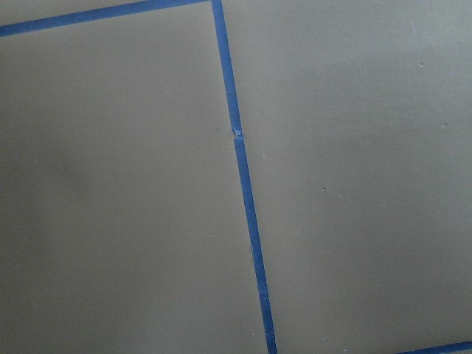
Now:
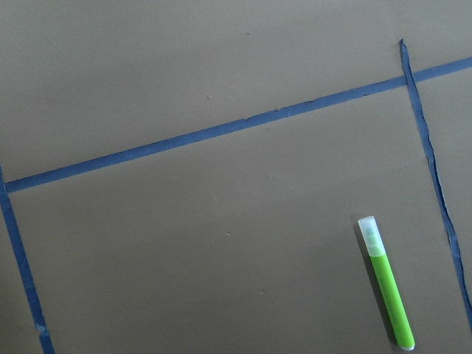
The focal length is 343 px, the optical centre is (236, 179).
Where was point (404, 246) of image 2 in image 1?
out of view
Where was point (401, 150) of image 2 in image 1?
out of view
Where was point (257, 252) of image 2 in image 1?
[444, 88]
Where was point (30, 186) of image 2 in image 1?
out of view
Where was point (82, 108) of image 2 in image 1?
out of view
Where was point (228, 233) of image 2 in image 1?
[419, 65]
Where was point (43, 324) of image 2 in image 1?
[237, 131]
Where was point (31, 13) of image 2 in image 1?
out of view
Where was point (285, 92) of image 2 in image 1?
out of view
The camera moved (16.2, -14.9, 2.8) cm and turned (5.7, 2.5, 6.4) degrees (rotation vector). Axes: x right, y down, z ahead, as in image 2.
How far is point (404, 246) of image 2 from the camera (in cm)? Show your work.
Same point in image 1: out of view, so can't triangulate
Depth ~ 33.8 cm
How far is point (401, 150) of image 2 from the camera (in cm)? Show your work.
Same point in image 1: out of view, so can't triangulate
Depth ~ 33.8 cm
